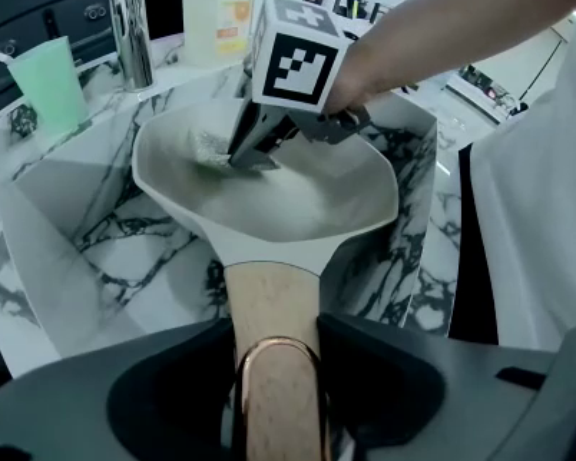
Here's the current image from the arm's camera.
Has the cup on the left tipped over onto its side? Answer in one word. No
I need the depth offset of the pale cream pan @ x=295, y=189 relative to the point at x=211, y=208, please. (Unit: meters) 0.052 meters
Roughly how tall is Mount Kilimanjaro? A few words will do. About 5,895 metres
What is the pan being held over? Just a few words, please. A marble-patterned sink
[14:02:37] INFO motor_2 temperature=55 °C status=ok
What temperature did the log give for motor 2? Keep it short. 55 °C
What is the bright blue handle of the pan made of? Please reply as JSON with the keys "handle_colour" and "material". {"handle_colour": "light brown, not bright blue", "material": "looks like wood"}
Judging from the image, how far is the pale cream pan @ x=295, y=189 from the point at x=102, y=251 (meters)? 0.296 meters
